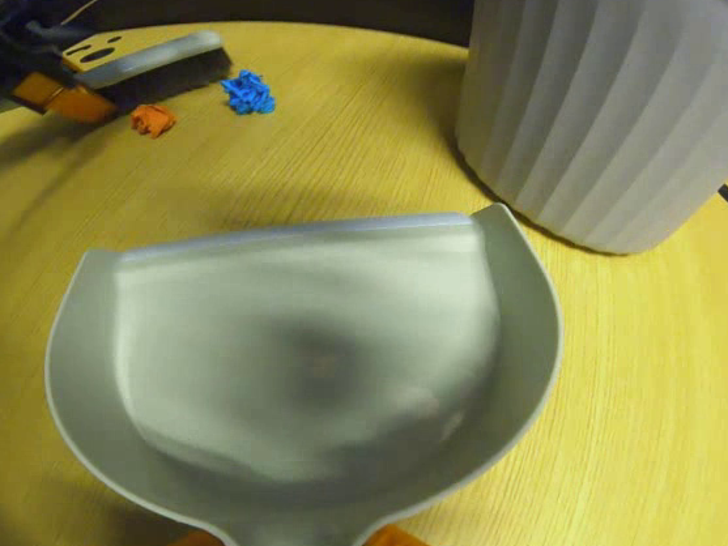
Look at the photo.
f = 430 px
- viewer distance to the point at column 8, row 254: 203mm
- lens-to-point at column 85, row 85 distance: 243mm
- range to the point at column 455, row 498: 145mm
- the point at column 635, row 257 z-depth: 240mm
- distance camera to the point at column 233, row 372: 151mm
- the point at column 380, row 520 depth estimate: 102mm
- the point at column 8, row 254 to the point at column 41, row 237 dist: 28mm
- sensor-to-point at column 41, row 237 distance: 212mm
